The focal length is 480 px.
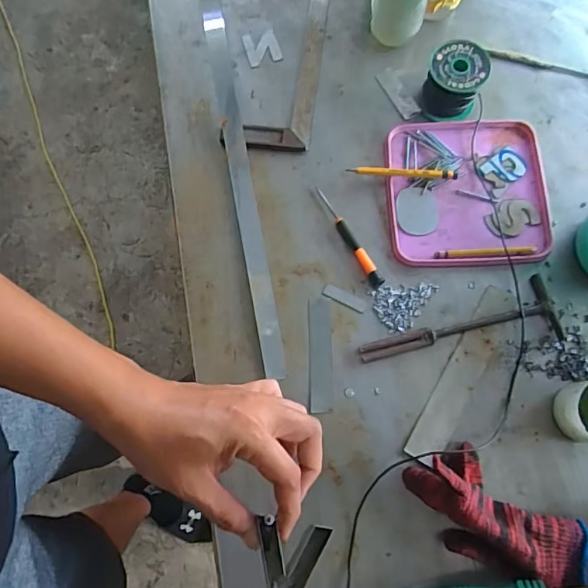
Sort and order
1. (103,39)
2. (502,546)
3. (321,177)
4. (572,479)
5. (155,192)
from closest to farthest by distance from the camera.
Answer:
1. (502,546)
2. (572,479)
3. (321,177)
4. (155,192)
5. (103,39)

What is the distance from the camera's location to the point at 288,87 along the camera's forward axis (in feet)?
2.085

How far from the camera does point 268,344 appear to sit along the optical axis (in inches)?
21.67

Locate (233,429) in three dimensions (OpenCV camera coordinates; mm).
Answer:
(-39, 87, 310)

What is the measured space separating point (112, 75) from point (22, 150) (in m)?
0.371

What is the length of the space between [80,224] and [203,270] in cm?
101.6

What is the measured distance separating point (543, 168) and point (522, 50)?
0.571 feet

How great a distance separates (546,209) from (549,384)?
0.207 metres

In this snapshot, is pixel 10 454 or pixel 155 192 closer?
pixel 10 454

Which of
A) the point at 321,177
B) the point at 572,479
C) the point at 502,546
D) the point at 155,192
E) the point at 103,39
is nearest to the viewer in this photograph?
the point at 502,546

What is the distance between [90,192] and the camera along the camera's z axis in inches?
57.64

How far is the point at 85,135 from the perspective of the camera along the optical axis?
1506 millimetres

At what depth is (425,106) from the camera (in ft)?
2.027

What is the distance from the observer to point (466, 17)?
0.656 m

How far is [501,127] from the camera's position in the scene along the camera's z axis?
1.996 feet

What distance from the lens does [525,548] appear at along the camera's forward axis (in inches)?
17.94

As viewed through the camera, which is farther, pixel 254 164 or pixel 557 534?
pixel 254 164

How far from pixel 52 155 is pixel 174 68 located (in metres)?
1.034

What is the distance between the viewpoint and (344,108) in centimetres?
62.9

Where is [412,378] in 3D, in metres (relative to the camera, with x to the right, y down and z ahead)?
(0.132, 0.094, 0.540)

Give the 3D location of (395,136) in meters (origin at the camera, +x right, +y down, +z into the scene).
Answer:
(0.129, -0.200, 0.613)

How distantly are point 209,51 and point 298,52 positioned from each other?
12.1cm

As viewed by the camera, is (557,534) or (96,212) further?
(96,212)
